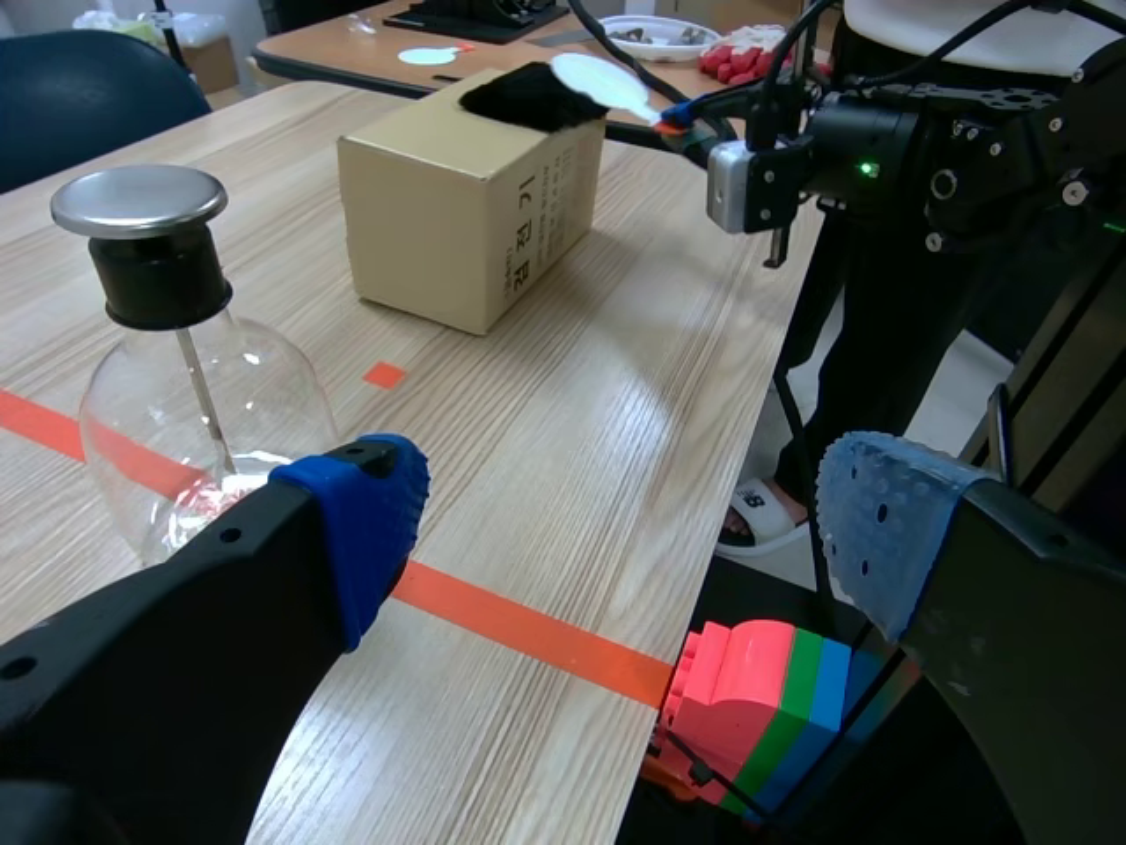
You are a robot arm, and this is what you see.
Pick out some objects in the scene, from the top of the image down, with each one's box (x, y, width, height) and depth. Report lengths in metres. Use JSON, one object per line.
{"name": "white plastic bag", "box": [174, 12, 53, 36], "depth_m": 1.841}
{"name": "white plate", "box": [600, 16, 120, 46], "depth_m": 0.977}
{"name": "dark blue chair", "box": [0, 30, 211, 164], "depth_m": 0.593}
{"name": "beige cardboard box", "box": [183, 37, 56, 56], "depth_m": 1.959}
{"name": "red fruit", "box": [702, 46, 30, 30], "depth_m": 0.874}
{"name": "red fruit", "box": [730, 48, 32, 26], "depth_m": 0.849}
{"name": "black fuzzy brush", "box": [459, 62, 150, 72], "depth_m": 0.426}
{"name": "beige cardboard box", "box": [338, 70, 265, 264], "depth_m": 0.380}
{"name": "glass jar", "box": [51, 165, 287, 398], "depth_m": 0.249}
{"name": "white slide sandal", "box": [716, 479, 93, 84], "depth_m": 1.203}

